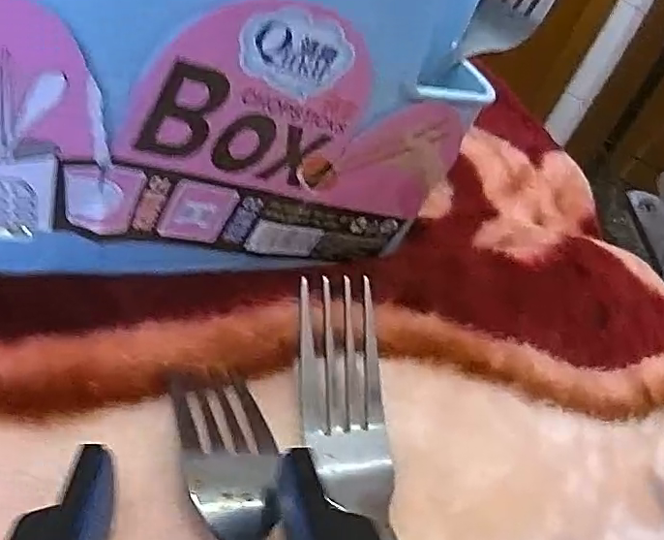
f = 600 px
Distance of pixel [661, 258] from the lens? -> Looks like 45.2 centimeters.
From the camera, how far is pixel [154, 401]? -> Somewhere near 14.1 centimeters.
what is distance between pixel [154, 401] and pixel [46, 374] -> About 2.8 centimeters apart.
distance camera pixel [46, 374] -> Somewhere near 13.3 centimeters.
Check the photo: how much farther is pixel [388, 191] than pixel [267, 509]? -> Roughly 6.8 centimeters farther from the camera.
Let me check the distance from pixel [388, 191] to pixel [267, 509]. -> Looks like 10.8 centimeters.
